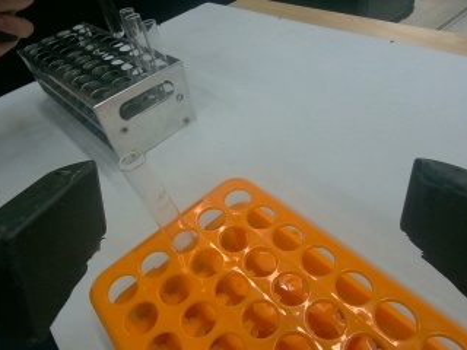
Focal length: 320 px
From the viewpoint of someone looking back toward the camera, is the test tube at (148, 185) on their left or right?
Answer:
right
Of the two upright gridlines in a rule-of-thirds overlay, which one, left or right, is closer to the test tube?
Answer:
left
